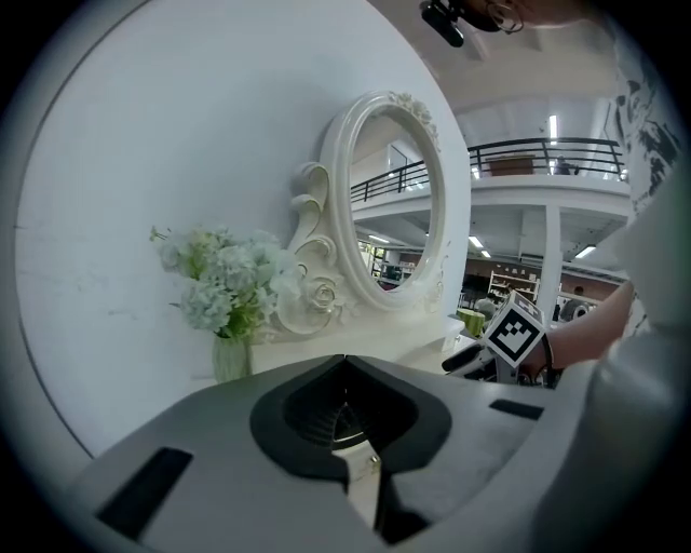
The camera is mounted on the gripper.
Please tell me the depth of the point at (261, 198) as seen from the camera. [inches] around 10.2in
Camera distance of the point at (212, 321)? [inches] around 4.0in
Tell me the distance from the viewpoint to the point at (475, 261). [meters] around 5.047m
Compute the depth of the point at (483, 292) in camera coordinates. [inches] around 184.6in
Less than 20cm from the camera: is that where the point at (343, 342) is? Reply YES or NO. NO
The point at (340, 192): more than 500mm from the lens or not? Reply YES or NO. NO
